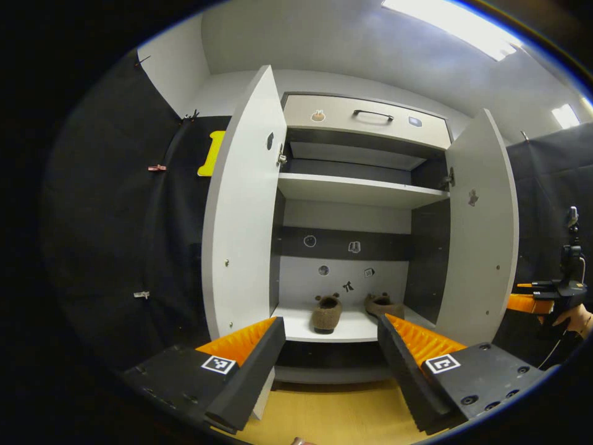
> Relative to the camera, is pixel x=276, y=243 nearer than pixel x=407, y=141?
no
> Relative to the camera, is pixel x=180, y=151 nearer than pixel x=256, y=124?
no
> Relative to the camera, is pixel x=381, y=272 nearer than pixel x=166, y=280?
yes
> distance from camera to pixel x=178, y=260? Tell me briefly.
Around 32.4 inches.
> distance pixel x=381, y=272 and pixel x=180, y=151
Answer in a sentence.
I get 46.6 inches.
